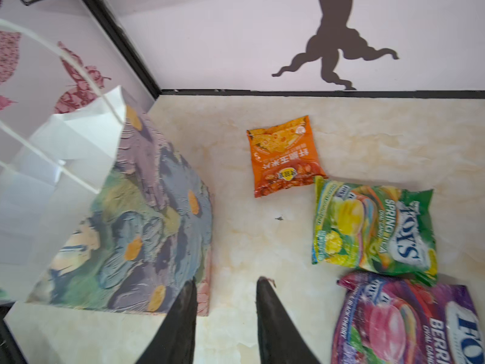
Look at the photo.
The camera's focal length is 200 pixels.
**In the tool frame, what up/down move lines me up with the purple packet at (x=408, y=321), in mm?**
Down 150 millimeters

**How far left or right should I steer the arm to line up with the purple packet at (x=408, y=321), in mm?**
Right 203 millimeters

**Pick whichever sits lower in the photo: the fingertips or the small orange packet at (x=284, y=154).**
The fingertips

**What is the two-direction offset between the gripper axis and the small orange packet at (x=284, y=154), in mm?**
Right 124 millimeters, down 66 millimeters

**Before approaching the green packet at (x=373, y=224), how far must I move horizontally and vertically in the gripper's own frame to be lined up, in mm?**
Right 204 millimeters, down 94 millimeters

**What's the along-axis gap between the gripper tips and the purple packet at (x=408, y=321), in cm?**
6.7 centimeters

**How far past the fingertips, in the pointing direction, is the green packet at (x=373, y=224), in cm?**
15.3 centimeters

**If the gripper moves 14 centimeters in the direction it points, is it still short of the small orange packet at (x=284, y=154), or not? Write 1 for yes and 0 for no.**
1

